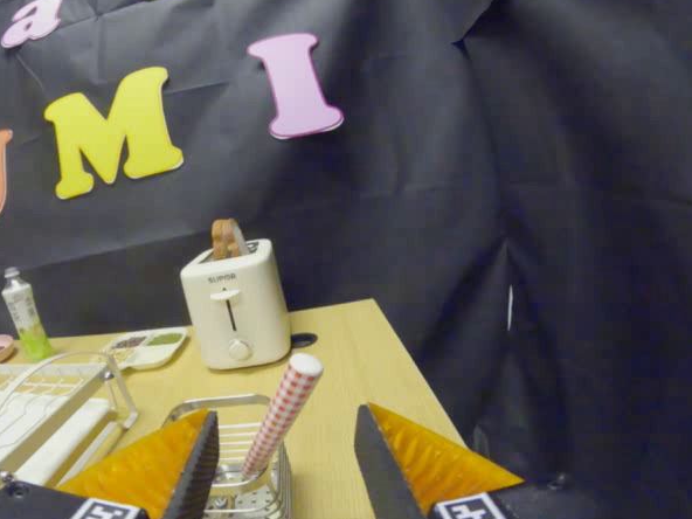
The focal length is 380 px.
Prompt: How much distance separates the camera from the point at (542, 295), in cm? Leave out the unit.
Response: 71.8

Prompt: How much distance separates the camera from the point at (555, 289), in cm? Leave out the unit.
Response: 67.7

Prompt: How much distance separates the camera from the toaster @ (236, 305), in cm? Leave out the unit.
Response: 45.0

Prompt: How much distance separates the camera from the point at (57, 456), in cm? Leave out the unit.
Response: 22.2

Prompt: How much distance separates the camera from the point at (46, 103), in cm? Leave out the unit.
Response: 63.5

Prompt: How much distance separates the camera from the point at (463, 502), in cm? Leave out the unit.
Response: 6.7

